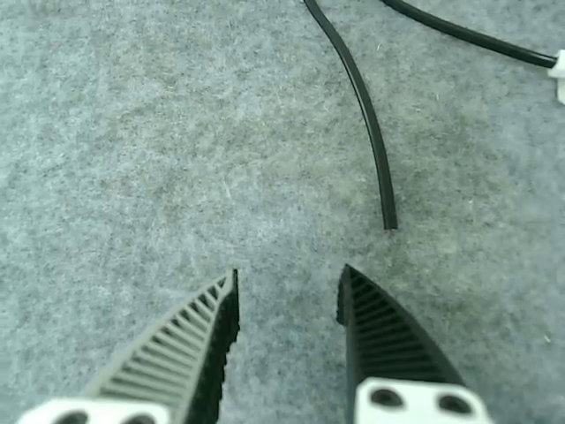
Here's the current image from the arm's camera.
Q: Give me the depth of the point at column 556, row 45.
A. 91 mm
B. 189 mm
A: B. 189 mm
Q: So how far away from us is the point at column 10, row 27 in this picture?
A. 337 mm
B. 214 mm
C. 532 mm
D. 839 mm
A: B. 214 mm
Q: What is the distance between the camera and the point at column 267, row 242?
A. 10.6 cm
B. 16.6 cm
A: B. 16.6 cm
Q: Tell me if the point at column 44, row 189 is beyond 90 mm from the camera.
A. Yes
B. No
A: A. Yes
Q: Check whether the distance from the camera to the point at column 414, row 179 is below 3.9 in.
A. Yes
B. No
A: B. No
